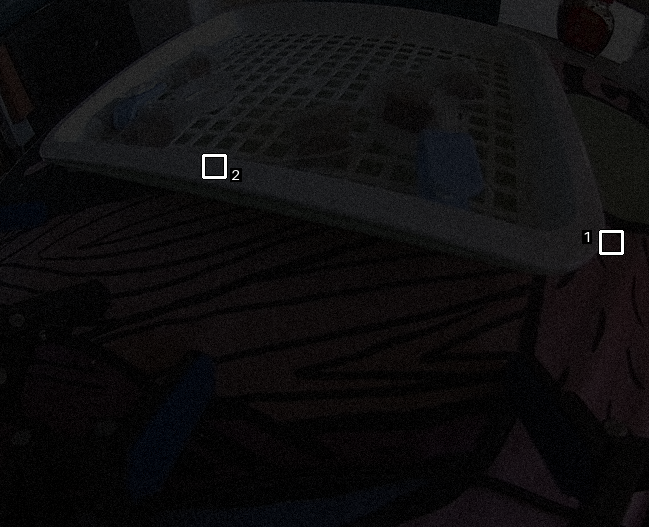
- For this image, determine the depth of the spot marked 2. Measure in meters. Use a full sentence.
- The distance from the camera to the spot marked 2 is 0.120m.
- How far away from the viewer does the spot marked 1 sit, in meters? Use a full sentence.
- The depth at the spot marked 1 is 0.131m.
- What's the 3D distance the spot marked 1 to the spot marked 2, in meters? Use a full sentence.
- As the crow flies, the spot marked 1 to the spot marked 2 is 0.186m.
